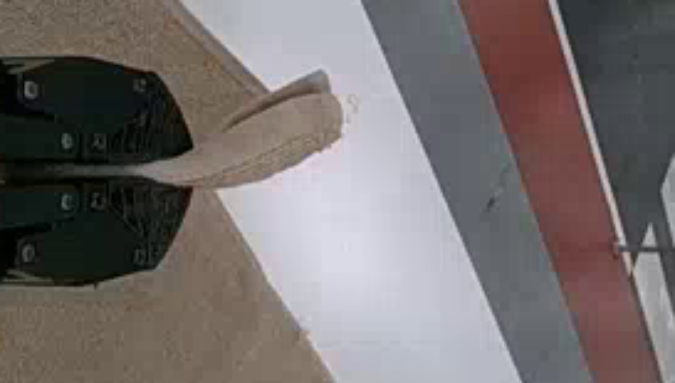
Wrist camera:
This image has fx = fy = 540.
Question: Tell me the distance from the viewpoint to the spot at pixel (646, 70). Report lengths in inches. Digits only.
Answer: 149.4

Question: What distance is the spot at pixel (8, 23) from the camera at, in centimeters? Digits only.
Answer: 27.8

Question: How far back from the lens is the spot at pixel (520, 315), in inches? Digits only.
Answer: 94.4

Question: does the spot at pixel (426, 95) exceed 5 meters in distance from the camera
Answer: Nope

